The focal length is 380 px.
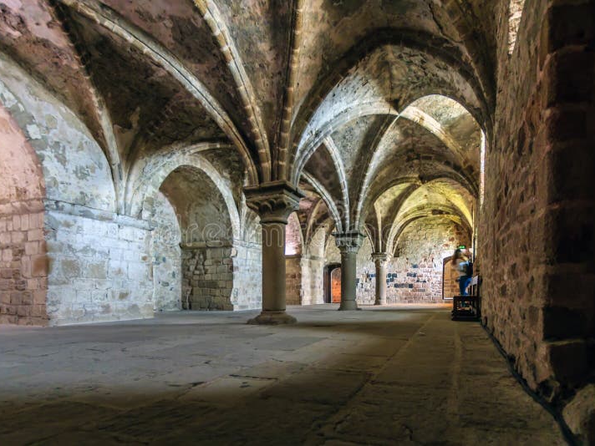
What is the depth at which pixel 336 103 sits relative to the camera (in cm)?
732

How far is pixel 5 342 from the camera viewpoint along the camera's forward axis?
14.6ft

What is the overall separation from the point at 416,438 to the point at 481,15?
473 cm

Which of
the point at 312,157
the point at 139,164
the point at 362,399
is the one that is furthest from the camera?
the point at 312,157

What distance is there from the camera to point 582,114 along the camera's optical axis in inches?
65.6

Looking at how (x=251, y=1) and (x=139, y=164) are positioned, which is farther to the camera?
(x=139, y=164)

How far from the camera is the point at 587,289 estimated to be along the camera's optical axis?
64.8 inches

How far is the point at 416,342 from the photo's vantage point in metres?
4.12

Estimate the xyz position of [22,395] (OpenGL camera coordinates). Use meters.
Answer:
(-1.57, -0.99, -2.13)

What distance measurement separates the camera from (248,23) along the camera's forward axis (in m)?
5.77

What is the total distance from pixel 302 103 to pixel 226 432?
609 centimetres

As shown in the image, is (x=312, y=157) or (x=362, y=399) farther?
(x=312, y=157)

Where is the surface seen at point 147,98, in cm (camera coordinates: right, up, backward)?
(-298, 246, -746)

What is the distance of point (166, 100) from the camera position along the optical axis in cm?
756

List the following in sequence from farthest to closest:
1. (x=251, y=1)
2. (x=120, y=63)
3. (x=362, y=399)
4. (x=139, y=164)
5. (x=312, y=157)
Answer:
(x=312, y=157)
(x=139, y=164)
(x=120, y=63)
(x=251, y=1)
(x=362, y=399)

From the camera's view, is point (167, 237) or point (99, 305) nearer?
point (99, 305)

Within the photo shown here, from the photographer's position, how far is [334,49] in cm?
642

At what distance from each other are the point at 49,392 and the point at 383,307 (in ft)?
40.4

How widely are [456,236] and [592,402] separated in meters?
18.4

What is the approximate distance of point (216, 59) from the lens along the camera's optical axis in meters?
6.13

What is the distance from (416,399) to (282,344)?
227 centimetres

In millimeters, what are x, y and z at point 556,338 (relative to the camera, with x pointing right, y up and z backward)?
(1113, -499, -1677)

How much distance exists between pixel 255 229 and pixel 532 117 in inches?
440
